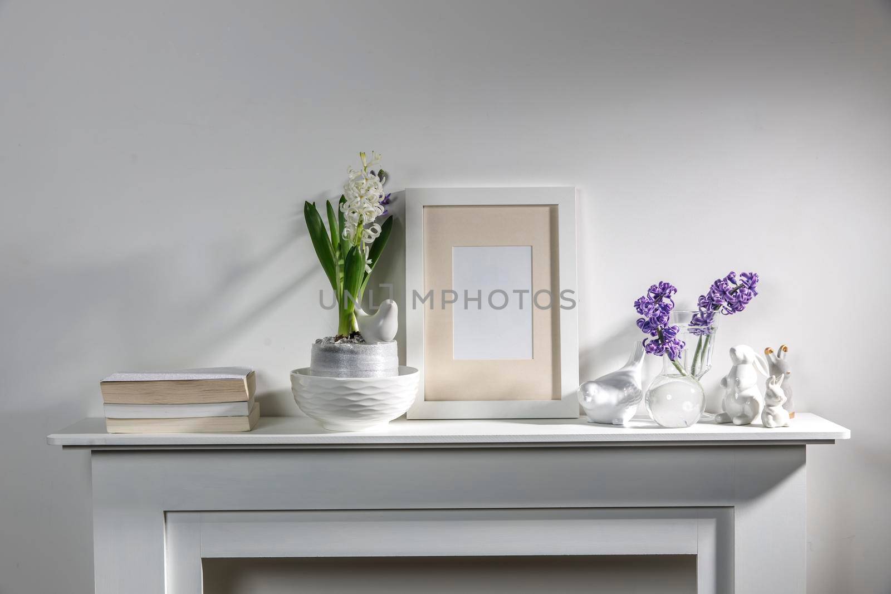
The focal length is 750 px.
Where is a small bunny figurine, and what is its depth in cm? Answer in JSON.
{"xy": [742, 387], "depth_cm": 113.1}
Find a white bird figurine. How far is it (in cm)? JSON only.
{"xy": [615, 392], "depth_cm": 112.3}
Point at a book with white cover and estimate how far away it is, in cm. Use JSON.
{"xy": [181, 387], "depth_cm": 108.6}
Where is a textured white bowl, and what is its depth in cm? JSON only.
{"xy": [354, 398], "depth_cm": 105.9}
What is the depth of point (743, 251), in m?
1.22
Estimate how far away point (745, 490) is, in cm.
110.5
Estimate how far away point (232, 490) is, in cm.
109.6
